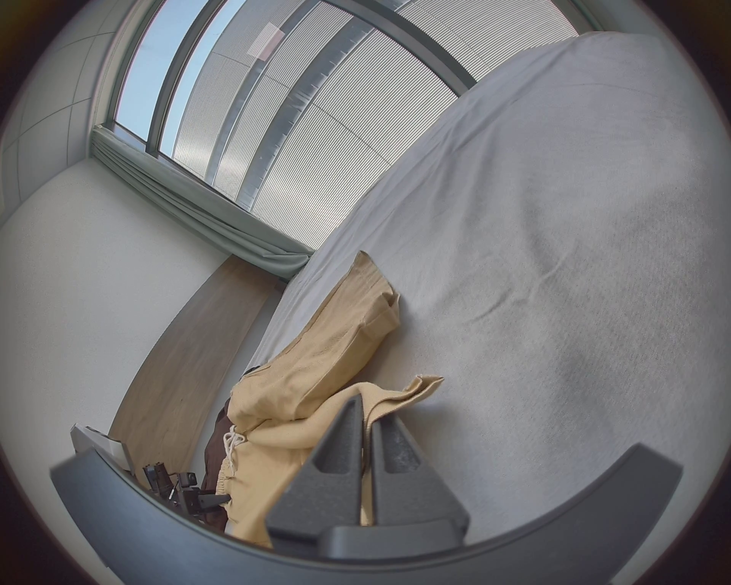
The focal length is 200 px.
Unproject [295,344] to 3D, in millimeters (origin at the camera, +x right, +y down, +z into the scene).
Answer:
(-146, 106, 392)

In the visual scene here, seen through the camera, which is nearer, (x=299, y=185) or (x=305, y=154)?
(x=305, y=154)

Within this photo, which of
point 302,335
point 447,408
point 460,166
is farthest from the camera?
point 302,335

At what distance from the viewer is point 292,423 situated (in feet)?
0.48

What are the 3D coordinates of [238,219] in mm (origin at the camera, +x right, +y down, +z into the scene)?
(-791, -455, 1063)

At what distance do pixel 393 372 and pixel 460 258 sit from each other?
100 millimetres

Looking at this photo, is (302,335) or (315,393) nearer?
(315,393)

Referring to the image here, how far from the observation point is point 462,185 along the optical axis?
0.653ft

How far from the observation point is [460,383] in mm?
92

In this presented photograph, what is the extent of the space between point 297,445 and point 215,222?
1.40 m

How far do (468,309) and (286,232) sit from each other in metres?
1.32

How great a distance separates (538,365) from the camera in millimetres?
65

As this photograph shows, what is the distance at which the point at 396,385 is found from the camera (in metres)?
0.13

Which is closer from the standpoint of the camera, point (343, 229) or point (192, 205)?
point (343, 229)

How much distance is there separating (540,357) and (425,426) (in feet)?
0.22

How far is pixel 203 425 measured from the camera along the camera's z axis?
61.6 centimetres

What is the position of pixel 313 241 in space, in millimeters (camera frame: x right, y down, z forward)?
(-343, -340, 1260)

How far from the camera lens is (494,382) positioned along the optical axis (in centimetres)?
7.8

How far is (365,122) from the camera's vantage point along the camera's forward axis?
0.83 meters

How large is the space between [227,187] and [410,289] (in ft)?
4.76

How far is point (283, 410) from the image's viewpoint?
0.486 feet

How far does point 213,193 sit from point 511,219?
1.46 meters

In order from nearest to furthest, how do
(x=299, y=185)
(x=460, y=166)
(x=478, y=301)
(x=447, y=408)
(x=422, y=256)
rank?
(x=447, y=408) → (x=478, y=301) → (x=422, y=256) → (x=460, y=166) → (x=299, y=185)
